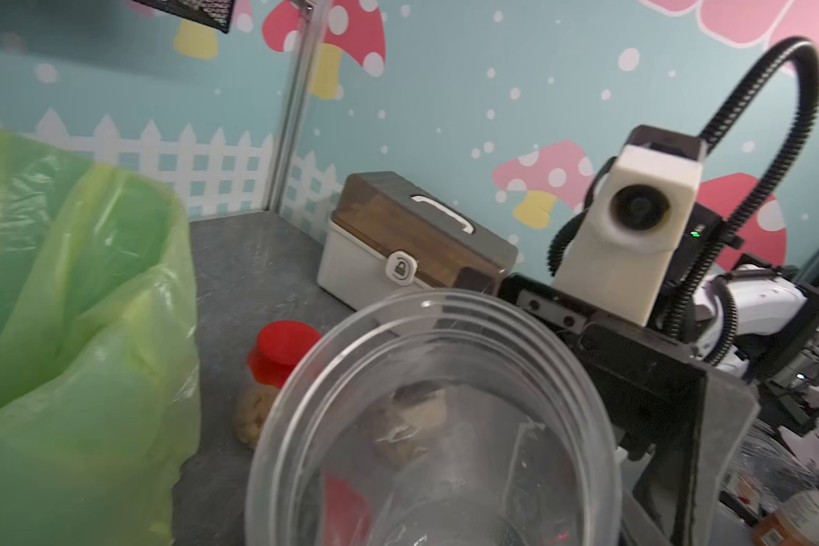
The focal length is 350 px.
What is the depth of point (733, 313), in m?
0.309
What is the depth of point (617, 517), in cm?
7.0
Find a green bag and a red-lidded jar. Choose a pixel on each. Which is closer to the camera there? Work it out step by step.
Green bag: at (64, 507), depth ≈ 13.3 cm
Red-lidded jar: at (287, 338), depth ≈ 35.4 cm
Comparison: 13.3 < 35.4
Closer: green bag
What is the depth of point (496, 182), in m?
0.702
